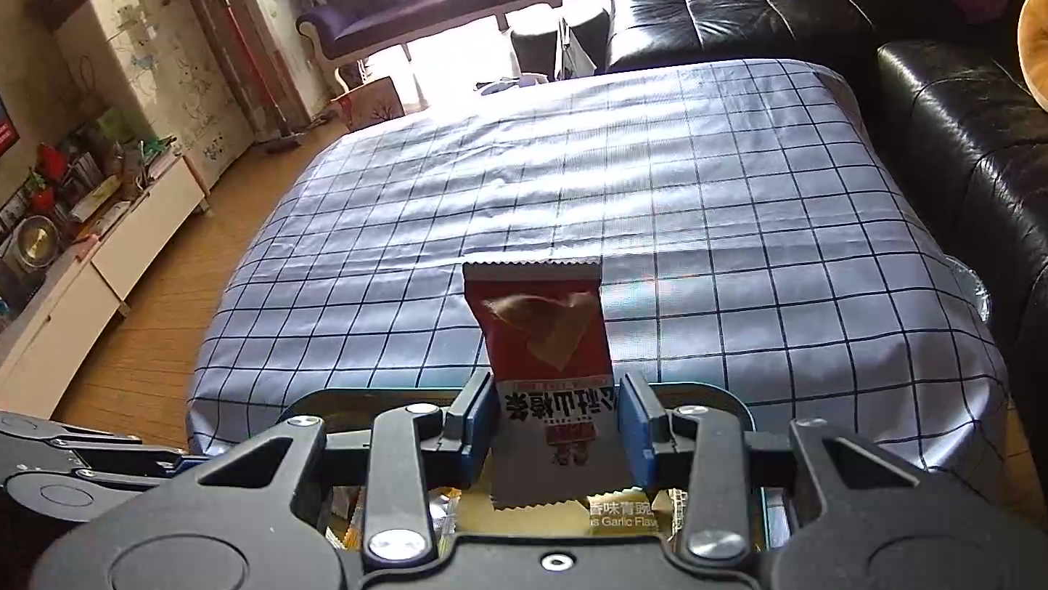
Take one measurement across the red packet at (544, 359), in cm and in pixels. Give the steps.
Real size ≈ 6.4 cm
Edges: (531, 263), (563, 499)
Size in pixels = sqrt((563 - 531)^2 + (499 - 263)^2) = 238 px
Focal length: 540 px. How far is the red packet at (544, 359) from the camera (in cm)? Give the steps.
Depth = focal length * real size / size in pixels = 540 * 6.4 / 238 = 14.5 cm
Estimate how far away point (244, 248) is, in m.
1.857
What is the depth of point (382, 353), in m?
0.387
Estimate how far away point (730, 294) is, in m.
0.354
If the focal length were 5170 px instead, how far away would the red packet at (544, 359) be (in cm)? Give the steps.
Depth = focal length * real size / size in pixels = 5170 * 6.4 / 238 = 139.0 cm
